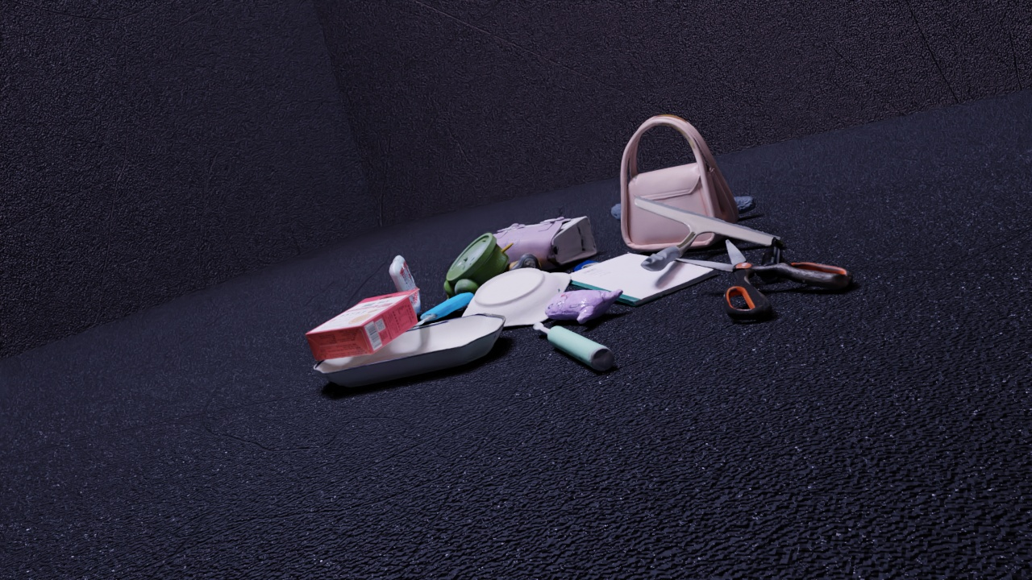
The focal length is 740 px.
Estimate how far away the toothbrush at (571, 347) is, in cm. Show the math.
Opposite edges: (536, 322), (613, 366)
Actual size across the line of sight ≈ 10.4 cm
Apparent size = √((613 - 536)² + (366 - 322)²) = 89 px
Distance from the camera = focal length · actual size / apparent size = 740 · 10.4 / 89 = 86.5 cm
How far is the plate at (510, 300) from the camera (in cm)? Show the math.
Opposite edges: (463, 315), (569, 275)
Actual size across the line of sight ≈ 17.3 cm
Apparent size = √((569 - 463)² + (315 - 275)²) = 113 px
Distance from the camera = focal length · actual size / apparent size = 740 · 17.3 / 113 = 113.3 cm
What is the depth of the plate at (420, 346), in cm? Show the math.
Opposite edges: (317, 372), (504, 324)
Actual size across the line of sight ≈ 25.9 cm
Apparent size = √((504 - 317)² + (372 - 324)²) = 193 px
Distance from the camera = focal length · actual size / apparent size = 740 · 25.9 / 193 = 99.3 cm
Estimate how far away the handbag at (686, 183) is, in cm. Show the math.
Opposite edges: (660, 115), (660, 250)
Actual size across the line of sight ≈ 23.6 cm
Apparent size = 250 - 115 = 135 px
Distance from the camera = focal length · actual size / apparent size = 740 · 23.6 / 135 = 129.4 cm
